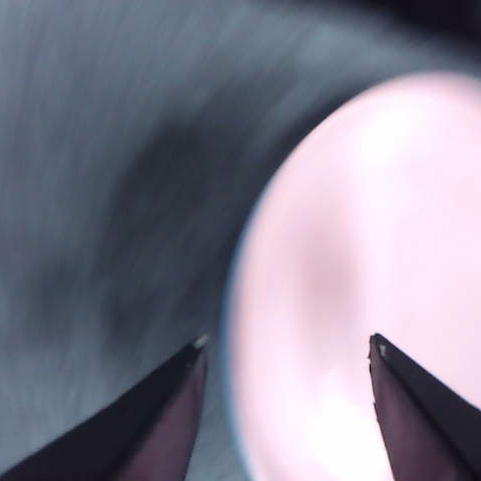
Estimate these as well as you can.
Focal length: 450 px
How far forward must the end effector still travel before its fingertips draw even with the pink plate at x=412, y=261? Still 9.0 cm.
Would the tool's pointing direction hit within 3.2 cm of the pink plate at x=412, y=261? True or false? false
